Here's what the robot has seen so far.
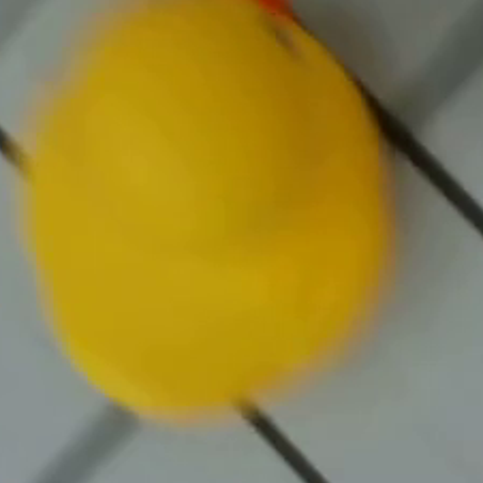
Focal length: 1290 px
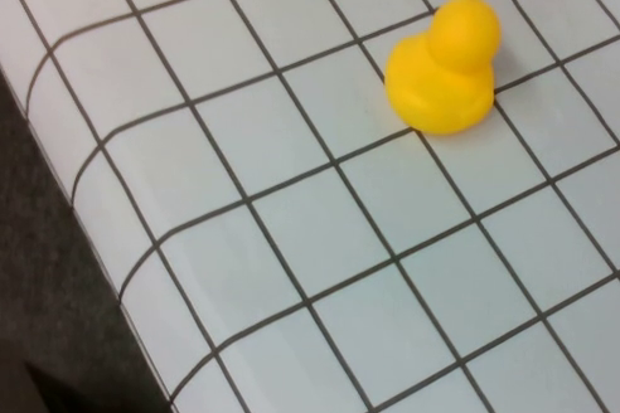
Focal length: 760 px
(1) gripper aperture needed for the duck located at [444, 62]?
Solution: 4.4 cm
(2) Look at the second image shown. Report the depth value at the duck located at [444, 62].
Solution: 30.4 cm
